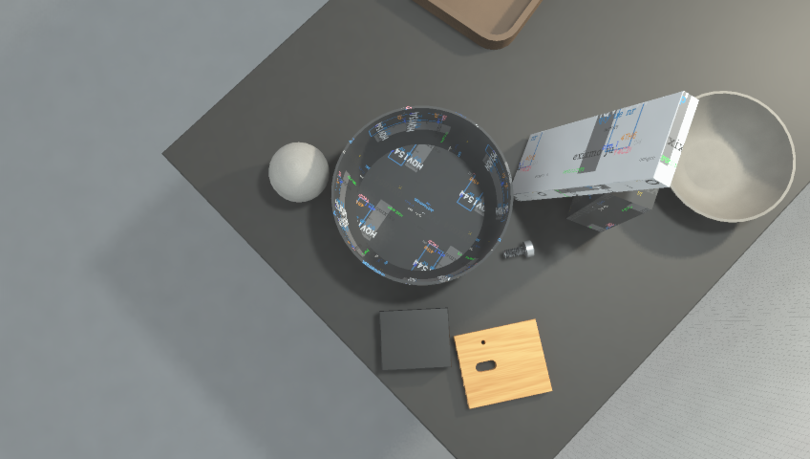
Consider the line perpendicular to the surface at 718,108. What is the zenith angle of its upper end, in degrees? 53 deg
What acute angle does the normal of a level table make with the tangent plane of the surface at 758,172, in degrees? 49 deg
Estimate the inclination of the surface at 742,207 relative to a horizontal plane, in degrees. 51 deg
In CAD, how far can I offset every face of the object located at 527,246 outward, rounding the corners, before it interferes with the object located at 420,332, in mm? 86 millimetres
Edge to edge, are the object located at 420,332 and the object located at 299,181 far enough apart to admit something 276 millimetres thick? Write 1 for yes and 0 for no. 0
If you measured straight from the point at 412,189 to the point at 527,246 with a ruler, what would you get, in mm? 147 millimetres
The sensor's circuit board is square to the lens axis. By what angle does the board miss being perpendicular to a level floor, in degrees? 82 deg
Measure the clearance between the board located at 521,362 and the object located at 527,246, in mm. 69 millimetres
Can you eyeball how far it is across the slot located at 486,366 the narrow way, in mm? 11 millimetres
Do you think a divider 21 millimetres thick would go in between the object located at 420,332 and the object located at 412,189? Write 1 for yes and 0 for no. 1
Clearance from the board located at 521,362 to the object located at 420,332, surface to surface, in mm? 5 millimetres
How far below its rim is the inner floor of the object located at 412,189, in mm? 76 millimetres
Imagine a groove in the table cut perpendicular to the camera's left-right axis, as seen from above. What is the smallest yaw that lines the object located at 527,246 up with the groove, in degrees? 76 deg
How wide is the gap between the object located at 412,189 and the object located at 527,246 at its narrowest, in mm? 24 millimetres
